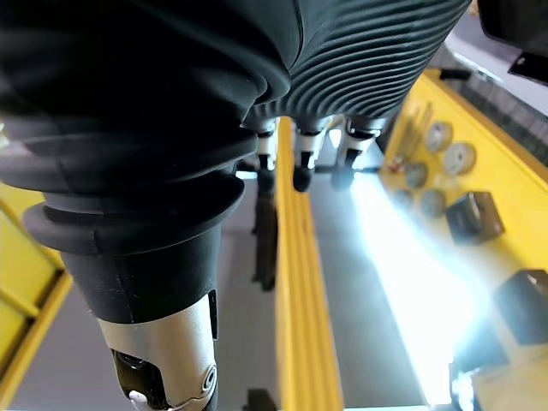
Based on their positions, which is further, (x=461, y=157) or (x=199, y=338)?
(x=461, y=157)

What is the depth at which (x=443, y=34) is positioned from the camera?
7.0 cm

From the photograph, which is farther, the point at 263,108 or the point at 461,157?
the point at 461,157

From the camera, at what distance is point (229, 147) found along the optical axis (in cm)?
5.8

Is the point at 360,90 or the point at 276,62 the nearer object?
the point at 276,62

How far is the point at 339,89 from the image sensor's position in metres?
0.092

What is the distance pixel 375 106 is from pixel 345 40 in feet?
0.131

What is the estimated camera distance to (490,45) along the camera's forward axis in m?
0.233

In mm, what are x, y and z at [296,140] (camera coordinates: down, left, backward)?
(-47, -18, -159)

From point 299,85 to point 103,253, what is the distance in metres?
0.078

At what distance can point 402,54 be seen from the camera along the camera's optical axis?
0.077m

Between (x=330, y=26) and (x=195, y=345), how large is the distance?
0.316 feet

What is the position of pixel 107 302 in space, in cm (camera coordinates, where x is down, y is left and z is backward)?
(2.2, 4.0, -6.5)

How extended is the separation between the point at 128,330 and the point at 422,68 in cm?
12.0

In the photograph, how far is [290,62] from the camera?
0.210 feet

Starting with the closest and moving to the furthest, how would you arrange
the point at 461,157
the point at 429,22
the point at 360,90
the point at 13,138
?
1. the point at 13,138
2. the point at 429,22
3. the point at 360,90
4. the point at 461,157

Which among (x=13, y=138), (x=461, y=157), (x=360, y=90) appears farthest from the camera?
(x=461, y=157)

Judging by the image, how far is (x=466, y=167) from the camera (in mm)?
655

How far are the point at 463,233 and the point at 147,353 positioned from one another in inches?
30.96

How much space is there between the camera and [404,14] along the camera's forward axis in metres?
0.064

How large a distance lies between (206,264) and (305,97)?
6.9cm

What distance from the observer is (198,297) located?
74 millimetres

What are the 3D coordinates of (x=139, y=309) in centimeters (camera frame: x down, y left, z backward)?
(2.4, 3.3, -6.7)
